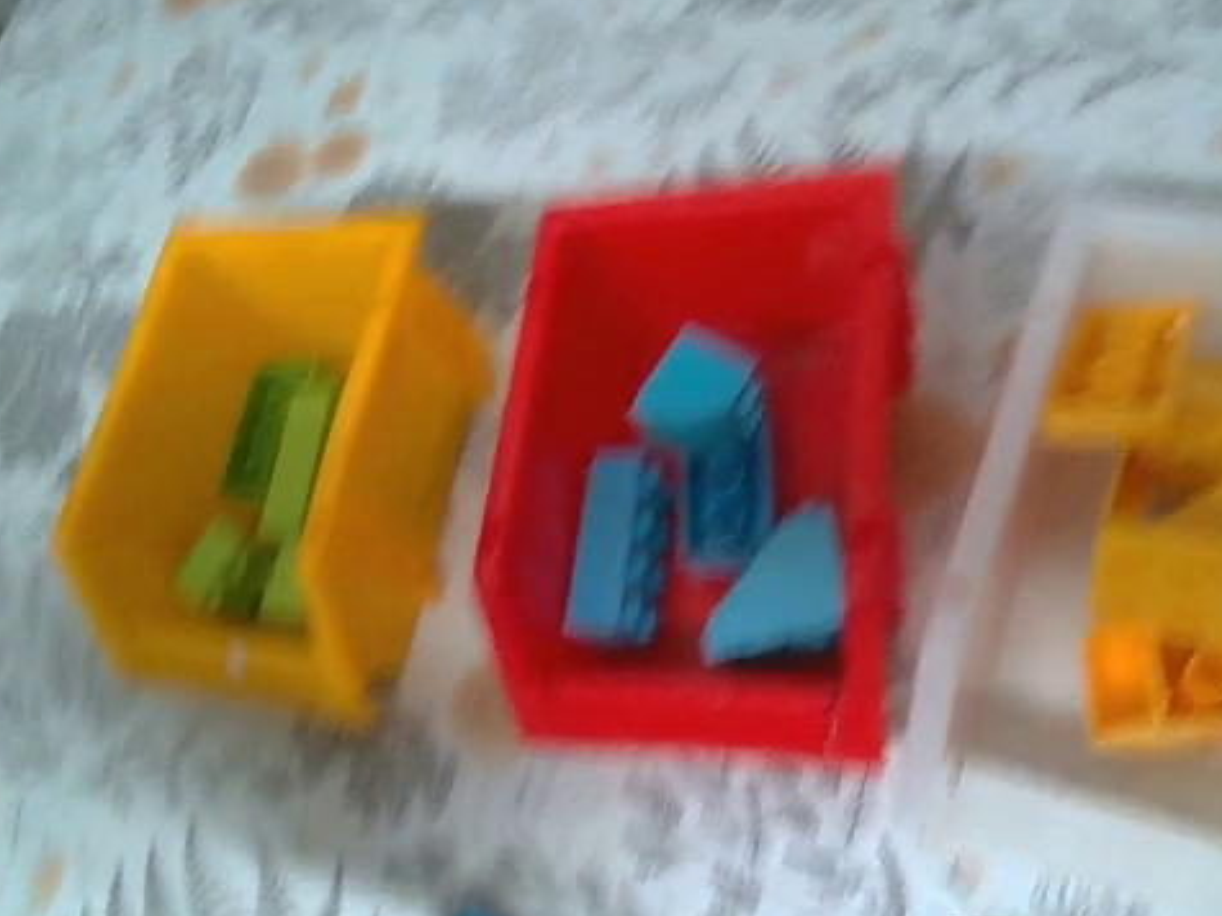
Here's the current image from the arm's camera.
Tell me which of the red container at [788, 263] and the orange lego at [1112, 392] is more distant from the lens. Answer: I think the red container.
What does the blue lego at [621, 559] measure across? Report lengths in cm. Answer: I'd say 3.3 cm.
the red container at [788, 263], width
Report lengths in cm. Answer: The red container at [788, 263]: about 11.9 cm.
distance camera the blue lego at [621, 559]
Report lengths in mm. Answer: 339 mm from the camera.
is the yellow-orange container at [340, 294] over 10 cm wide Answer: Yep.
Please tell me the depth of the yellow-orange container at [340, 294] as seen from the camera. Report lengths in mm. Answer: Estimated at 403 mm.
